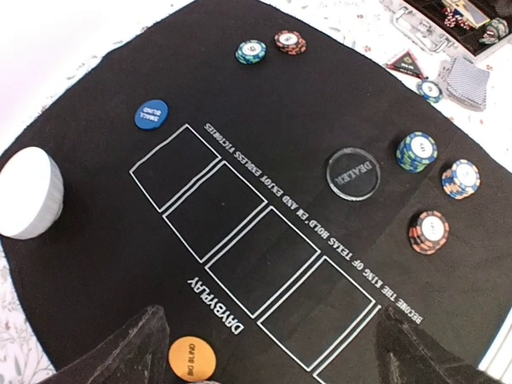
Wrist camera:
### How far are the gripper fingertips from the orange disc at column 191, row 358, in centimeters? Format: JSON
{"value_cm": 21.1}

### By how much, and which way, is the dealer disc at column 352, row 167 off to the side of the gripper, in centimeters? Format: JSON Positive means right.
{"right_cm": 9.1}

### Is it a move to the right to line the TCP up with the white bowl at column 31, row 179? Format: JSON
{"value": false}

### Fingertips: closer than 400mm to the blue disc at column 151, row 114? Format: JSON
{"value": true}

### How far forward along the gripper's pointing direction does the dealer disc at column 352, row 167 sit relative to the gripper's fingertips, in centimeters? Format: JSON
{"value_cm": 22.5}

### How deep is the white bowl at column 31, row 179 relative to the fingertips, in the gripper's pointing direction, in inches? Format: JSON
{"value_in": 7.0}

